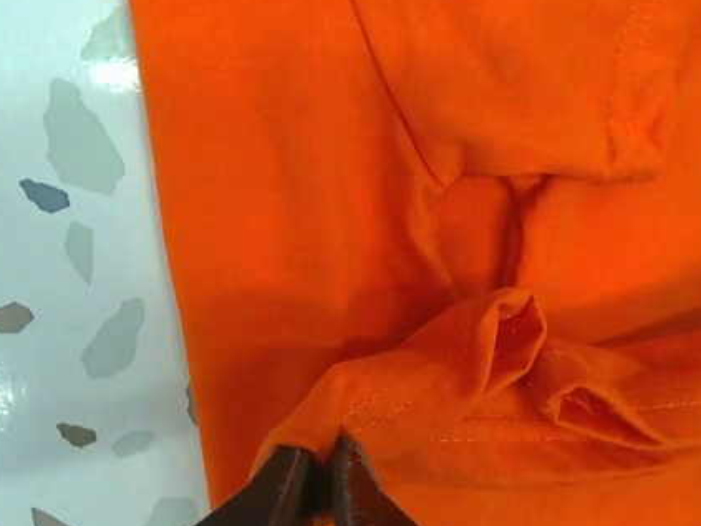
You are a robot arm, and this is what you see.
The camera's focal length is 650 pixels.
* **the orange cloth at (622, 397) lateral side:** right
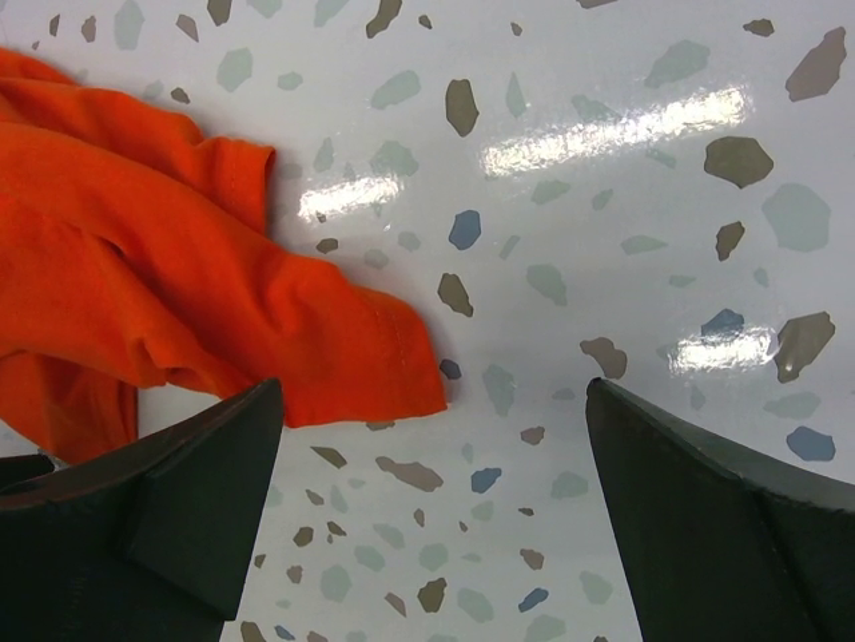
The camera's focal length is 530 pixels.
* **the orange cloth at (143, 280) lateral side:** left
